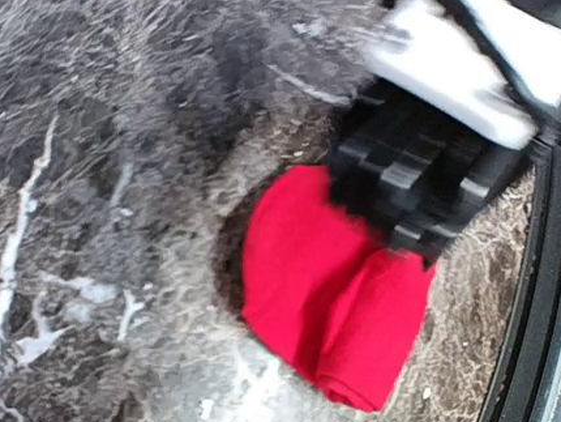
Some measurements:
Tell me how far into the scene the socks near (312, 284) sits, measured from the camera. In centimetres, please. 17.2
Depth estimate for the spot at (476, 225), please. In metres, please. 0.228
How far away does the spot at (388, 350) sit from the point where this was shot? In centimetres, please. 16.0
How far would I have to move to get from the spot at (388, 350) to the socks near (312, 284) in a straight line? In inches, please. 1.5
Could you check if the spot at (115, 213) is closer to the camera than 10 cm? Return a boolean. false
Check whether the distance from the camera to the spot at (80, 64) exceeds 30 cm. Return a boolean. false
